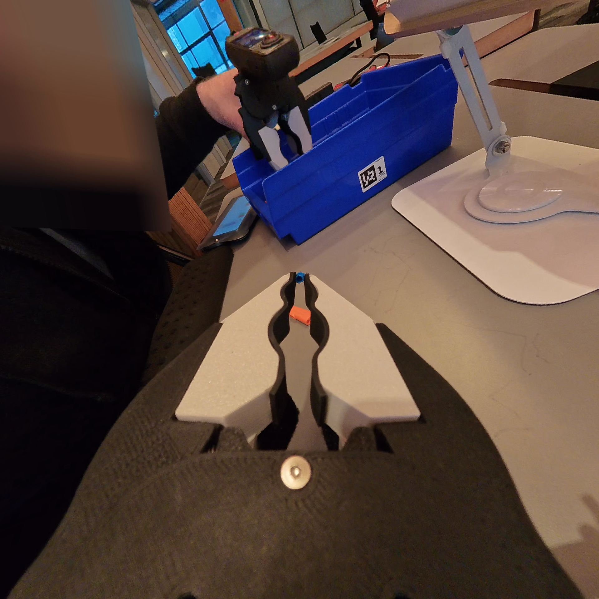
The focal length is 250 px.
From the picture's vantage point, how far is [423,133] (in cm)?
33.1

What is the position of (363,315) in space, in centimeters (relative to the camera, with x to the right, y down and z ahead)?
(2.5, 0.6, 9.9)

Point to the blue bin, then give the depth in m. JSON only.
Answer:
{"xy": [324, 201], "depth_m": 0.333}

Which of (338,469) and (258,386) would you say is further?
(258,386)

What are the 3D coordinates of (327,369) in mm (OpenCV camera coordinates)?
(9, 21, 77)

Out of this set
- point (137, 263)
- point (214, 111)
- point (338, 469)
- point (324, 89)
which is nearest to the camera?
point (338, 469)

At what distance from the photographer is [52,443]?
21.7 centimetres

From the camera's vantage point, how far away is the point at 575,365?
0.480 feet

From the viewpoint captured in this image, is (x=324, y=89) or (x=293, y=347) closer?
(x=293, y=347)

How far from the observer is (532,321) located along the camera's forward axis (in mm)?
171

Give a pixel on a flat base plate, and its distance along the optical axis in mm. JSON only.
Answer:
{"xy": [486, 246], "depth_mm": 222}

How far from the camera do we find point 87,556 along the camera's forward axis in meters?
0.04

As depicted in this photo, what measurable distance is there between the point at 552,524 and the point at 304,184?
0.33 meters

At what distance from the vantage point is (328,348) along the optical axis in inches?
3.32

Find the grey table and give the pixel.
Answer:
[408, 337]

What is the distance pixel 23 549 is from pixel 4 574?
0.59 inches

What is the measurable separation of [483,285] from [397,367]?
0.17m

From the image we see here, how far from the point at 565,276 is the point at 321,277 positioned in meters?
0.20

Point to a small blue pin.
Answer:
(299, 277)

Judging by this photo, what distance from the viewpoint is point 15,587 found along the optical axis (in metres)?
0.04

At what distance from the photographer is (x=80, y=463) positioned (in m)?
0.23

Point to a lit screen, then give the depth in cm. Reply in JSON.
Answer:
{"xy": [230, 223], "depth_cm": 47.7}
